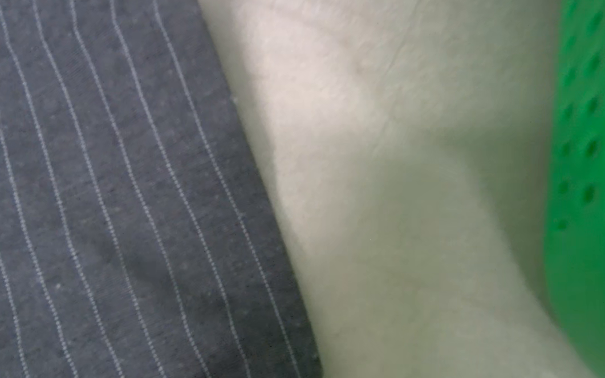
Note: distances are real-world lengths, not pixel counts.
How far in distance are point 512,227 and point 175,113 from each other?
93mm

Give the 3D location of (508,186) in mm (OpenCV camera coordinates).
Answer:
(51, 0, 106)

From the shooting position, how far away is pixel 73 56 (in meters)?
0.111

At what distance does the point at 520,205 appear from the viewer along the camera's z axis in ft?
0.345

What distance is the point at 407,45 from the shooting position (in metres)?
0.114

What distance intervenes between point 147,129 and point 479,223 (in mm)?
91

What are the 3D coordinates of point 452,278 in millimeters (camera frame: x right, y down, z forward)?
(37, 22, 102)

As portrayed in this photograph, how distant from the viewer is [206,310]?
95 mm

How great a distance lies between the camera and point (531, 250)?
0.339 feet

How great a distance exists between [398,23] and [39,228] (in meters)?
0.113

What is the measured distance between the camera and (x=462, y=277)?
0.102 meters

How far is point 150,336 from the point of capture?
0.302 ft

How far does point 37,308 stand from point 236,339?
2.18 inches

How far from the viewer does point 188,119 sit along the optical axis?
0.107 m

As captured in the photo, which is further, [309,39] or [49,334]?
[309,39]

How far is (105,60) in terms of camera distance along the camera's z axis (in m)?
0.111

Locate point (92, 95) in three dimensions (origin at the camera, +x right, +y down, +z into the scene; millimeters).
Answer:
(-62, -25, 108)

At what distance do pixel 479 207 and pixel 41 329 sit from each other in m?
0.119

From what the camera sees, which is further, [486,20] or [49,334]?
[486,20]

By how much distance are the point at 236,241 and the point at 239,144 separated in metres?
0.026
